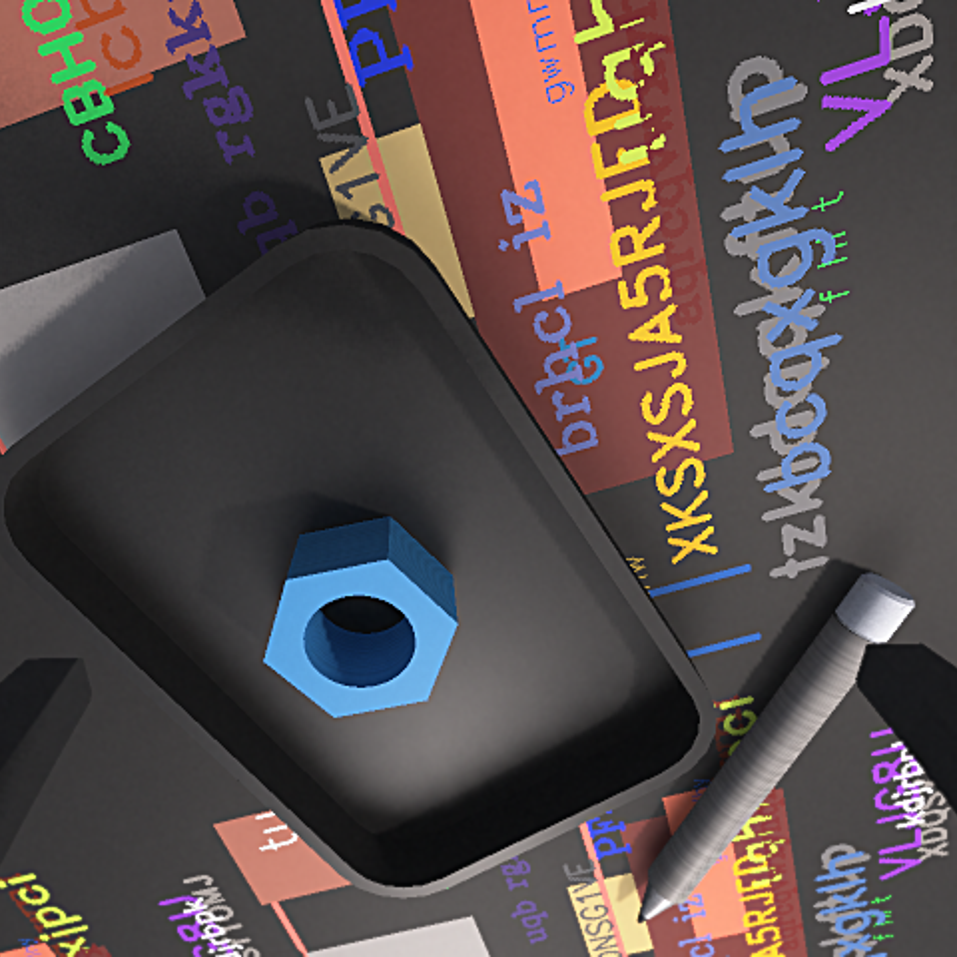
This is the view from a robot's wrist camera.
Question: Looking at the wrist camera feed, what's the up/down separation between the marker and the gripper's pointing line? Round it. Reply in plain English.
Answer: Aligning the fingers with the marker, as seen in the wrist camera, takes a vertical move of 8 cm down.

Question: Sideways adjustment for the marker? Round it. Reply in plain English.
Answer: The horizontal offset in the image from the tool tip to the marker is 9 cm right.

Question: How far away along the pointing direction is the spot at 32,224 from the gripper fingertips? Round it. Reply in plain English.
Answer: Depth-wise, along the approach, the spot at 32,224 lies in front of the fingers by 8 cm.

